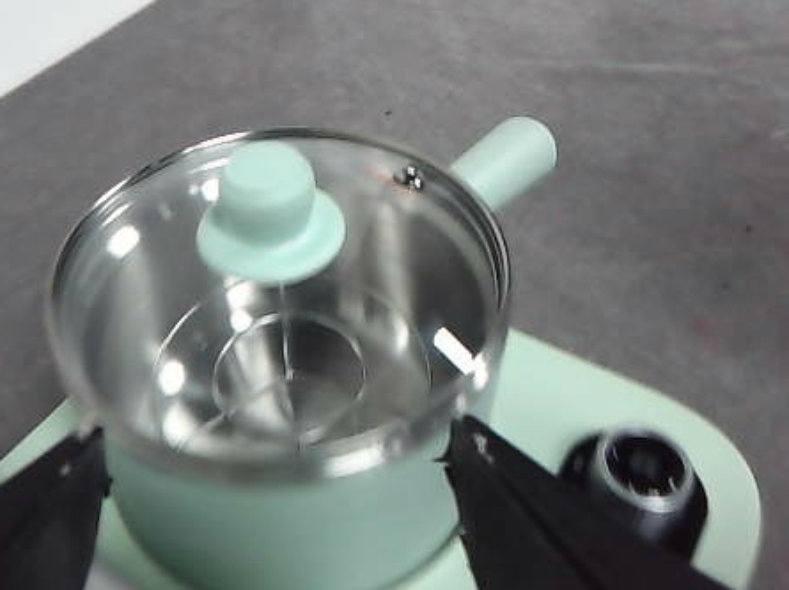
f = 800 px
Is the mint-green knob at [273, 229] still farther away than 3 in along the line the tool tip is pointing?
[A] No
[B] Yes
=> B
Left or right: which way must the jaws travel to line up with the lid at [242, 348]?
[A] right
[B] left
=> B
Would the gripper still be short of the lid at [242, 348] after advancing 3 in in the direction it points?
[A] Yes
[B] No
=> A
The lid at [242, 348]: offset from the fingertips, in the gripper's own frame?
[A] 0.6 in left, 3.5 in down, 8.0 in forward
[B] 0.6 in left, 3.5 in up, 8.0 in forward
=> A
